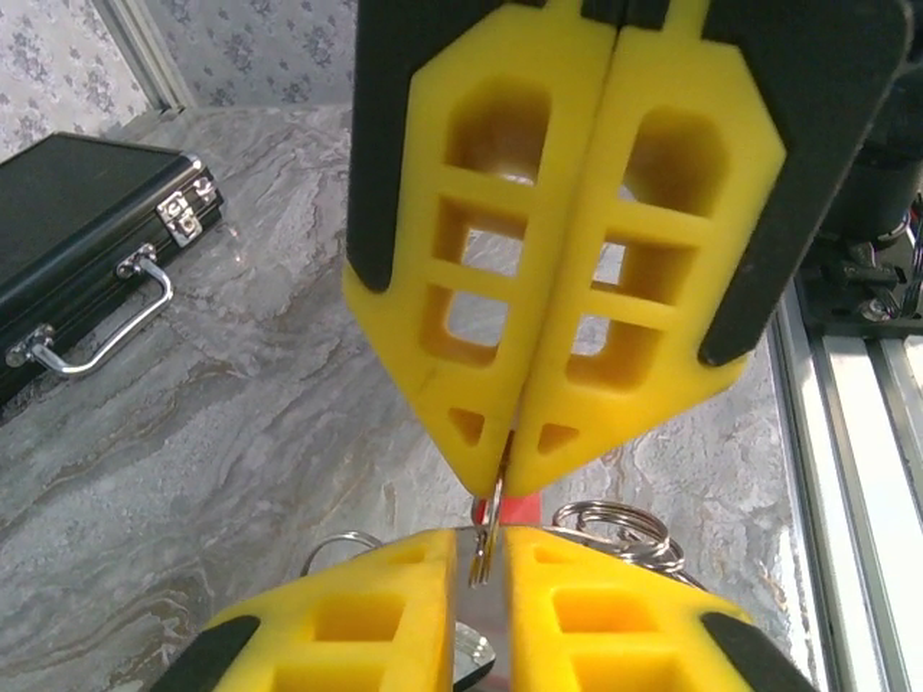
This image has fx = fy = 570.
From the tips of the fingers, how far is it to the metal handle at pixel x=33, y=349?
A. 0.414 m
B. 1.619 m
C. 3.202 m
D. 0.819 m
A. 0.414 m
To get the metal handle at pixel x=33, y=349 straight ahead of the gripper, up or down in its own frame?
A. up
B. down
B. down
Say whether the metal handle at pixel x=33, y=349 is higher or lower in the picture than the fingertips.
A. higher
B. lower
A. higher
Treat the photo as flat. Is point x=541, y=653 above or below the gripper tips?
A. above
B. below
B. below
